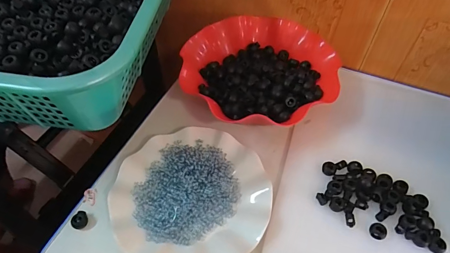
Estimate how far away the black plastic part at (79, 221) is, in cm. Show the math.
Edge pixels: (79, 210), (79, 229)
True span ~ 2.2 cm
Span in the image = 229 - 210 = 19 px
Focal length ~ 320 px
Distance from the camera = focal length * true span / span in the image = 320 * 2.2 / 19 = 37.1 cm
